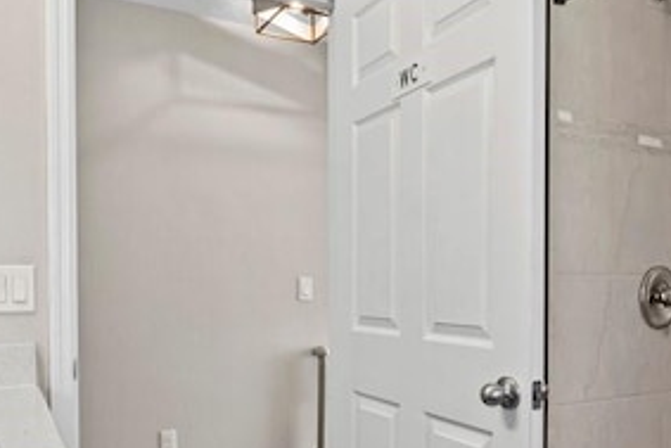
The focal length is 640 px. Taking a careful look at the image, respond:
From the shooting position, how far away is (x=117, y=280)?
2.72 m

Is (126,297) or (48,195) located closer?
(48,195)

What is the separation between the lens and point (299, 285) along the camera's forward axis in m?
3.15

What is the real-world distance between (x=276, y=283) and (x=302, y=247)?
222mm

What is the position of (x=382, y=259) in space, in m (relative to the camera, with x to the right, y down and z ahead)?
(0.12, 0.10, 1.73)

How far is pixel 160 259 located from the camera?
111 inches

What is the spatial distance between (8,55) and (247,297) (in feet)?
5.37

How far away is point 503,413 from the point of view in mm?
1298

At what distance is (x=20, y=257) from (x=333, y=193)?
2.94 ft

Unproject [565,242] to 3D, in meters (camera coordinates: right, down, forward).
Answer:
(0.51, 0.05, 1.48)

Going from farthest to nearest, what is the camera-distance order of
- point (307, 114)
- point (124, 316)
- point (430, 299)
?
point (307, 114) → point (124, 316) → point (430, 299)

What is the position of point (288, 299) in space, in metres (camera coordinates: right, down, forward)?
(-0.24, 0.39, 3.12)

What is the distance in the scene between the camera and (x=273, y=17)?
2.79 meters

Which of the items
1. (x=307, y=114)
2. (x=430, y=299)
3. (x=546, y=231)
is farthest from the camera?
(x=307, y=114)

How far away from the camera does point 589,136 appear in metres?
1.55

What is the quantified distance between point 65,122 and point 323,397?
6.27 feet

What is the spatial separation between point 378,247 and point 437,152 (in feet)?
1.09

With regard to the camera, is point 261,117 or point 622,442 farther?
point 261,117

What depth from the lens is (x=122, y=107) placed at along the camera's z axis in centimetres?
279

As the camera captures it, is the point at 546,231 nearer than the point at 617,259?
Yes

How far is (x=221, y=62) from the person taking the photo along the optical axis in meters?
3.07

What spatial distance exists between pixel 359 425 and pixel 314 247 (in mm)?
1481

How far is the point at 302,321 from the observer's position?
10.3 feet
